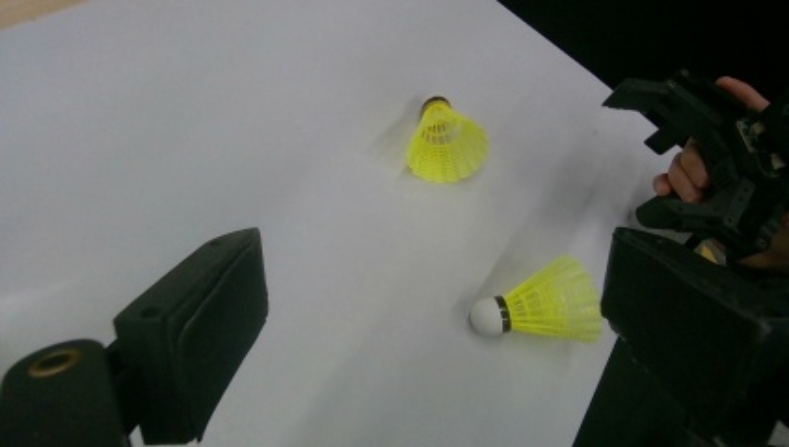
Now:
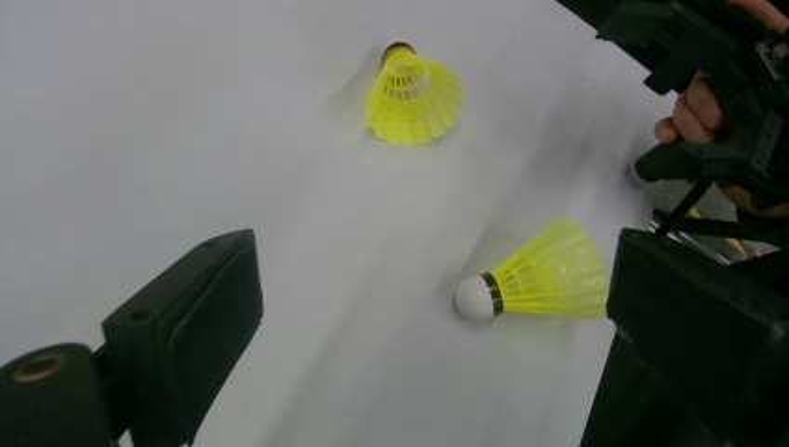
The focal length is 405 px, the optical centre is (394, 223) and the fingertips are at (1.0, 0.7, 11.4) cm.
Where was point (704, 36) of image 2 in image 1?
[691, 113]
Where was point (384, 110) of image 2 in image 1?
[421, 152]
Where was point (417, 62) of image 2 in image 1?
[452, 115]
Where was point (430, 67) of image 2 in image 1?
[462, 120]
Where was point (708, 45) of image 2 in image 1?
[697, 118]
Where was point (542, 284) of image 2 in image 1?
[545, 308]
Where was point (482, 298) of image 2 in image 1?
[494, 317]
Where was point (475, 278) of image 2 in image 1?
[489, 299]
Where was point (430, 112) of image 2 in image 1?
[460, 156]
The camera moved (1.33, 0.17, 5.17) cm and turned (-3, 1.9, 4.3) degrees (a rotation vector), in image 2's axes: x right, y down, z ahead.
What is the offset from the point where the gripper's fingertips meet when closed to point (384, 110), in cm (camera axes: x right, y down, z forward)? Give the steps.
In image 1: (421, 152)
Lens distortion: small
Without the rotation = (421, 152) rotated by (3, -1.9, -4.3) degrees = (402, 129)
Disparity in y = 129 - 110 = 19 px
Pixels from centre = 129 - 223 = -94 px
Depth = (focal length * move down - pixels from centre * move ahead) / disparity = (405 * 0.17 - (-94) * 5.17) / 19 = (68.85 - (-485.98)) / 19 = 554.83 / 19 = 29.2 cm
Right of the camera = (x - centre x) * depth / focal length = (384 - 394) * 29.2 / 405 = -0.7 cm
Down from the camera = (y - centre y) * depth / focal length = (110 - 223) * 29.2 / 405 = -8.1 cm
From the fingertips = (right, down, depth) - fingertips = (-0.7, -8.1, 29.2) - (1.0, 0.7, 11.4) = (-1.7, -8.8, 17.8) cm
Between the fingers? no
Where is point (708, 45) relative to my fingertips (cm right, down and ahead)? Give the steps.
In image 1: (697, 118)
Lens distortion: small
Without the rotation = (697, 118) rotated by (3, -1.9, -4.3) degrees = (672, 76)
Disparity in x = 672 - 708 = -36 px
Pixels from centre = 672 - 394 = 278 px
Depth = (focal length * move right - pixels from centre * move ahead) / disparity = (405 * 1.33 - 278 * 5.17) / (-36) = (538.65 - 1437.26) / (-36) = -898.61 / (-36) = 25.0 cm
Right of the camera ≈ 19.5 cm
Down from the camera ≈ -11.1 cm
From the fingertips = (right, down, depth) - fingertips = (19.5, -11.1, 25.0) - (1.0, 0.7, 11.4) = (18.5, -11.8, 13.6) cm
Between the fingers? no
